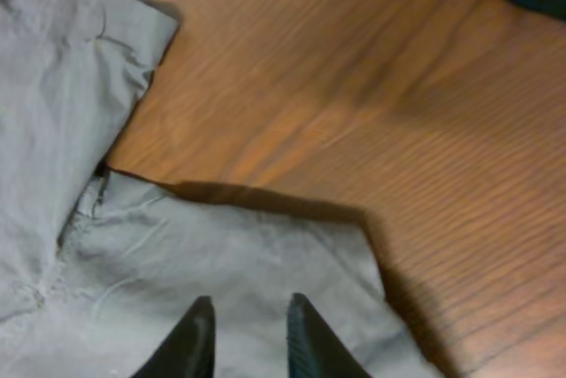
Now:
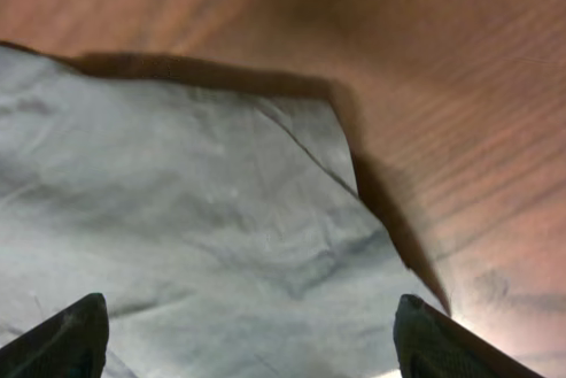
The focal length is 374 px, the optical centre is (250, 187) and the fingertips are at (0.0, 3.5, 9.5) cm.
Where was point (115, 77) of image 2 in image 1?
[203, 202]
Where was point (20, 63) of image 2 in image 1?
[134, 187]
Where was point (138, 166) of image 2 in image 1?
[214, 268]
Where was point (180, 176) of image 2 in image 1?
[246, 278]
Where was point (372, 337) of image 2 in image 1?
out of view
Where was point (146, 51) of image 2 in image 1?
[230, 184]
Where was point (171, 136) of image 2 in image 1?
[241, 247]
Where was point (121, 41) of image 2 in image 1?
[211, 176]
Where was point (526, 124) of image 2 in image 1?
[518, 265]
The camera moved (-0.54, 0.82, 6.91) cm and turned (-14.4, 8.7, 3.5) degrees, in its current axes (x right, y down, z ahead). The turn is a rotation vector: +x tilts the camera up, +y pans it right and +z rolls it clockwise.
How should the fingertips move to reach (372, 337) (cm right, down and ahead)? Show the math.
In image 1: out of view, so can't triangulate
Depth ≈ 21.0 cm
Right of the camera = (x − centre x) × depth / focal length = (372 − 250) × 21.0 / 374 = 6.9 cm
Down from the camera = (y − centre y) × depth / focal length = (337 − 187) × 21.0 / 374 = 8.4 cm
Offset = (right, down, depth) − fingertips = (6.9, 8.4, 21.0) − (0.0, 3.5, 9.5) = (6.9, 4.9, 11.5) cm
Between the fingers? no
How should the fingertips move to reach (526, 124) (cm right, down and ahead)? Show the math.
In image 1: (518, 265)
Lens distortion: small
With the camera's turn undone = (518, 265) rotated by (14.4, -8.7, -3.5) degrees = (438, 154)
Parallax in x = 438 − 526 = -88 px
Pixels from centre = 438 − 250 = 188 px
Depth = (focal length × move right − pixels from centre × move ahead) / parallax = (374 × (-0.54) − 188 × 6.91) / (-88) = (-201.96 − 1299.08) / (-88) = -1501.04 / (-88) = 17.1 cm
Right of the camera ≈ 12.8 cm
Down from the camera ≈ -2.9 cm
Offset = (right, down, depth) − fingertips = (12.8, -2.9, 17.1) − (0.0, 3.5, 9.5) = (12.8, -6.4, 7.6) cm
Between the fingers? no
